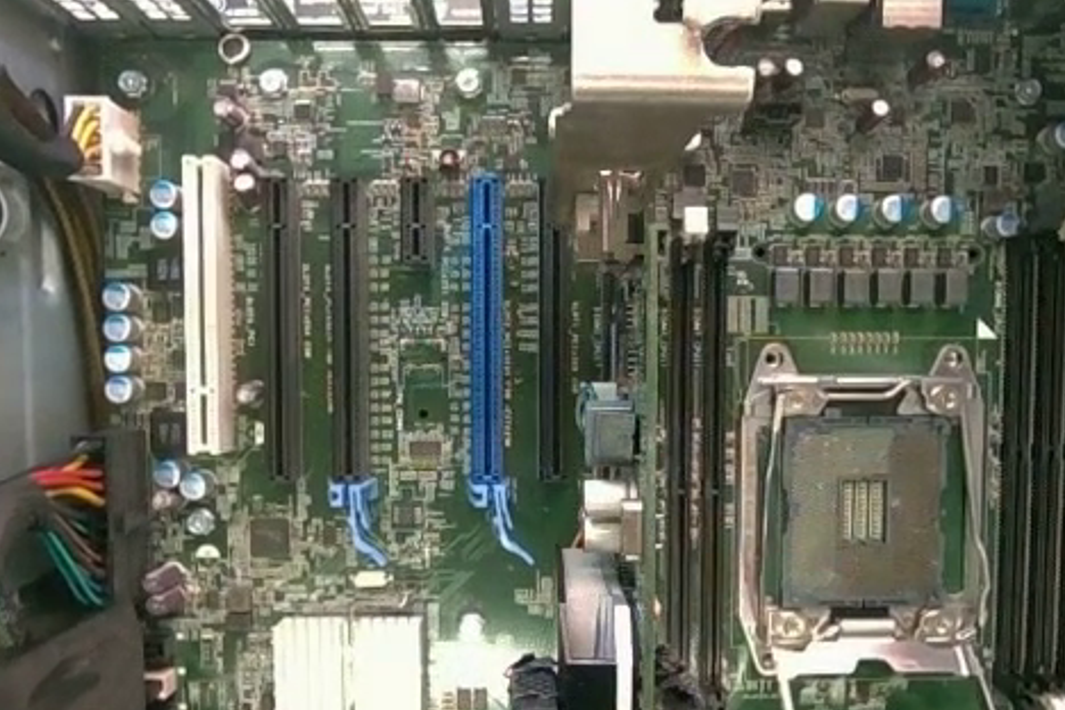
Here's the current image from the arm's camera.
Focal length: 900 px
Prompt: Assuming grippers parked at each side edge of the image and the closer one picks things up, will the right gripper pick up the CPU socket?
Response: Yes.

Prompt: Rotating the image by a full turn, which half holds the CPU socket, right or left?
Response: Right.

